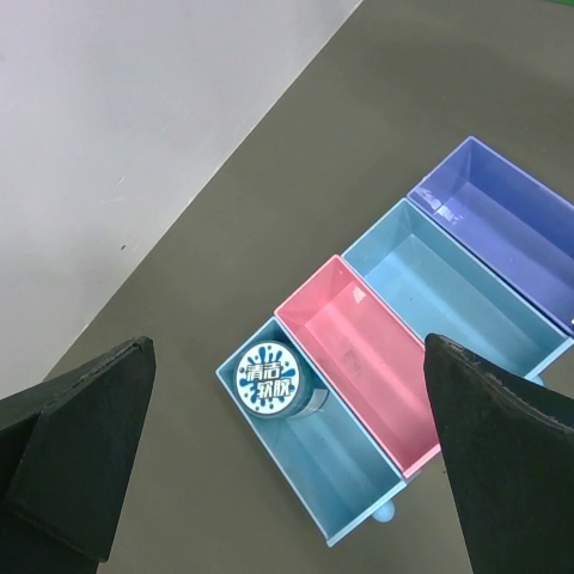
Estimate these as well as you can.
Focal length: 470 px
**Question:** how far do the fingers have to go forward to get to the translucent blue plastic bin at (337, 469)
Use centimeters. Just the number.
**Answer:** 6.4

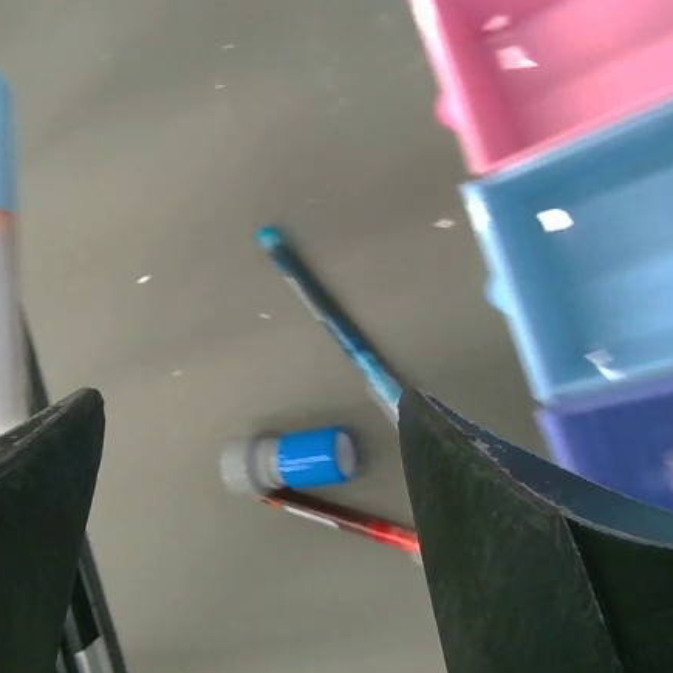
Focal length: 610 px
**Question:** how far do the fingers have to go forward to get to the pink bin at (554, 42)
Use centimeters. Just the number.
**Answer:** 16.3

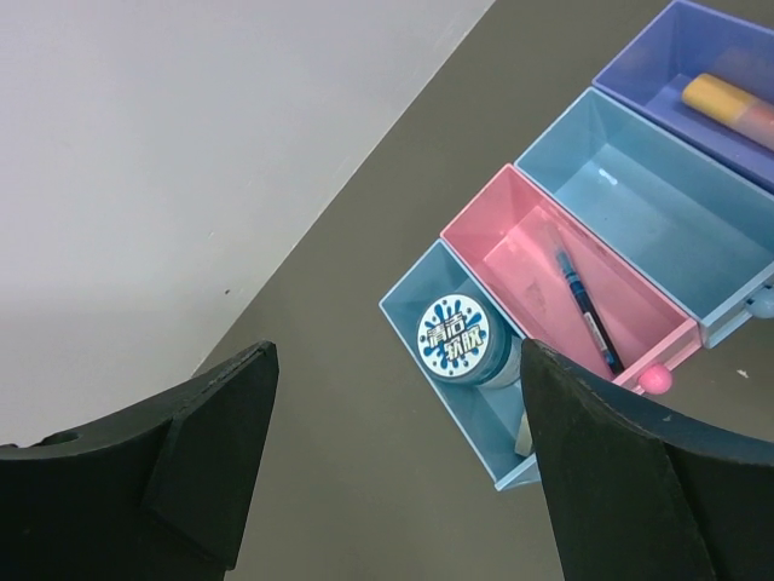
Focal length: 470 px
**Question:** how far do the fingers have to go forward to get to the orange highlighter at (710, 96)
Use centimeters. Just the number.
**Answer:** 23.6

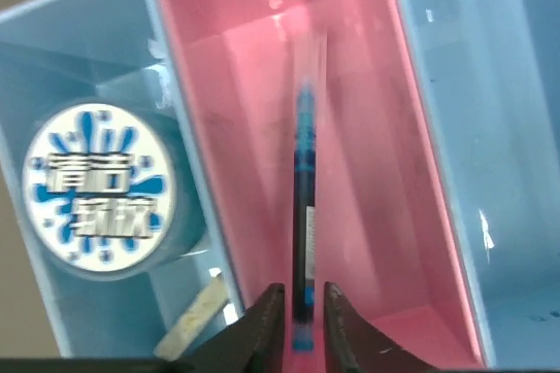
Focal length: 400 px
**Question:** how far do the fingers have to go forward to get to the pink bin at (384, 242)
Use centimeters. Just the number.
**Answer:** 4.7

